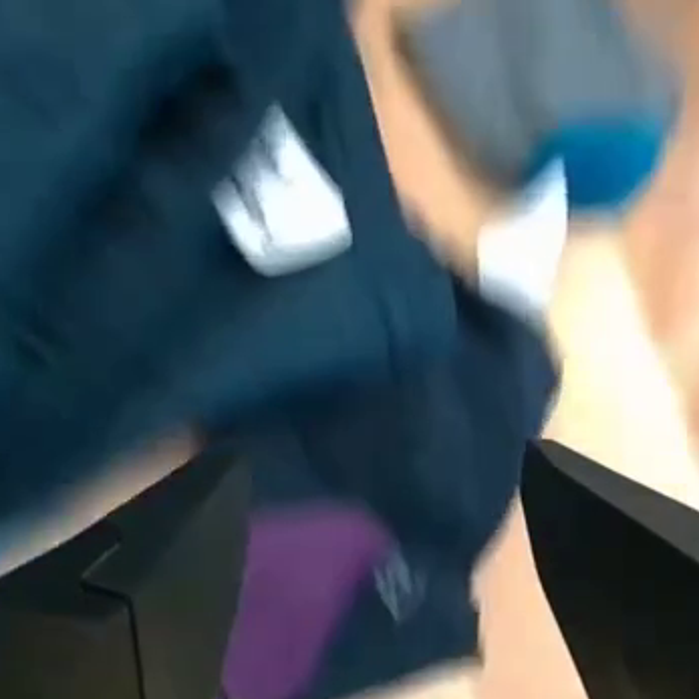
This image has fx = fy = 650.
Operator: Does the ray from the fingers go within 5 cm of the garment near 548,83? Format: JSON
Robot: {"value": false}
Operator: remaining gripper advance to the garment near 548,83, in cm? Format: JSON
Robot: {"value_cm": 16.1}
